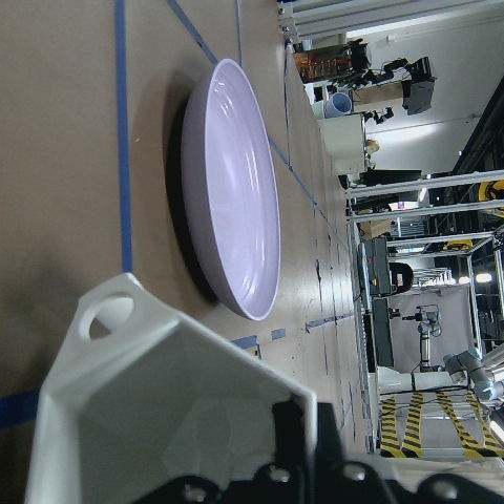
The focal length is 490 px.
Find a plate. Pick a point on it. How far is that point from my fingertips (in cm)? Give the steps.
Where the fingertips would meet: at (308, 428), depth ≈ 16.0 cm
Plate: at (229, 188), depth ≈ 40.2 cm
Ahead = object depth - fingertip depth = 40.2 - 16.0 = 24.2 cm
Right of the fingertips ≈ -4.7 cm
Down from the fingertips ≈ -11.0 cm
Total distance = sqrt(ahead^2 + right^2 + down^2) = sqrt(24.2^2 + (-4.7)^2 + (-11.0)^2) = 27.0 cm
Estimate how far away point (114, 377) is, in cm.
16.3
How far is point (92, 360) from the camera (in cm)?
16.0
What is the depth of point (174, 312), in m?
0.172
